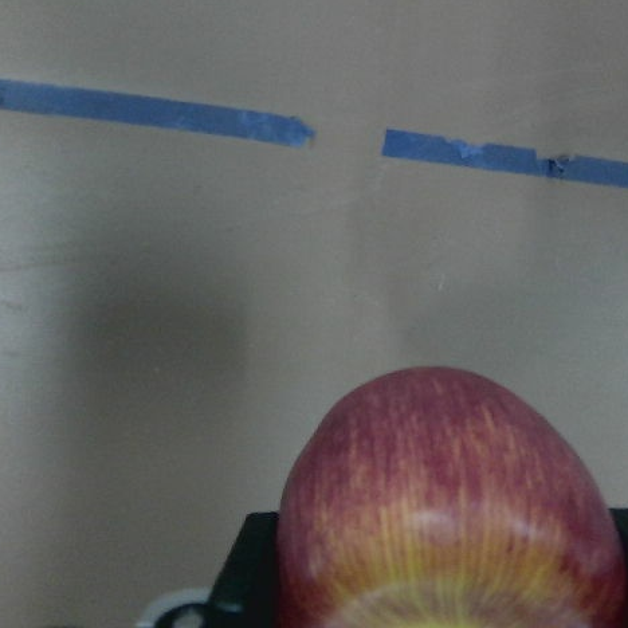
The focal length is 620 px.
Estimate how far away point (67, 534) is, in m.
0.243
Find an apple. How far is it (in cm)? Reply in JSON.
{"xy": [438, 507], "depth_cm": 13.3}
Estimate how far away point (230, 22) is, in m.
0.218
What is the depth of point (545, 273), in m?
0.250
